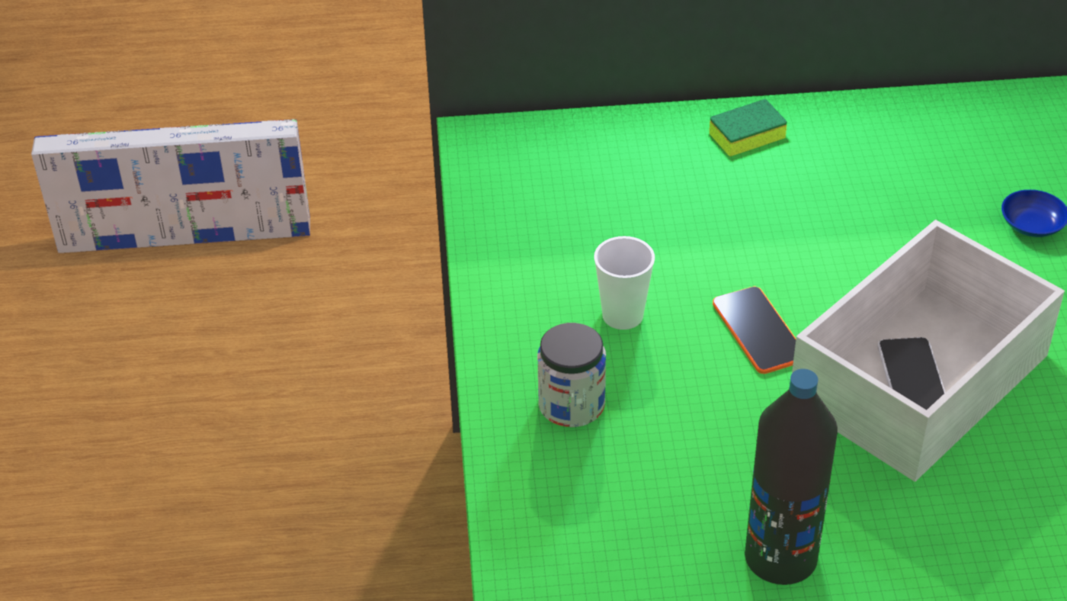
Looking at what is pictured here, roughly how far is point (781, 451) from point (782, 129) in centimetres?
85.4

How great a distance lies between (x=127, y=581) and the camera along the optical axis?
308.3 centimetres

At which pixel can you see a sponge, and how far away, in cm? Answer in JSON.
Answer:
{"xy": [748, 127], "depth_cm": 269.7}

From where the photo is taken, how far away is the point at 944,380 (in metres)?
2.363

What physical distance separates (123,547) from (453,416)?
627 mm

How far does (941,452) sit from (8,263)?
6.979 ft

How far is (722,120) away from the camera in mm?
2711

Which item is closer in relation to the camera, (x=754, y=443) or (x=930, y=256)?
(x=754, y=443)

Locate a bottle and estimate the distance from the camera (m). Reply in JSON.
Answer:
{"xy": [790, 483], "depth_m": 2.005}

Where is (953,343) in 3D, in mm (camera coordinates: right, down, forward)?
(563, 58, 2411)

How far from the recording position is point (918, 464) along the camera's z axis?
7.292 ft

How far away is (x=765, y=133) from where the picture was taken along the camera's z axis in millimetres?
2701

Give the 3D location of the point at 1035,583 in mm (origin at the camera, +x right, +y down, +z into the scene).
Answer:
(595, 336, 2131)

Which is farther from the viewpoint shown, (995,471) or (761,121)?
(761,121)

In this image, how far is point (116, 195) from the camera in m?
3.583

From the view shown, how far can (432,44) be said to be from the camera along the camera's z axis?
2.699m

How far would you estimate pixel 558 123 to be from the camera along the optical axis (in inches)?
108.83

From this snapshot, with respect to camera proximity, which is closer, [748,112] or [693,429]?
[693,429]

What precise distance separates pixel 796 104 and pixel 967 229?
0.363 meters
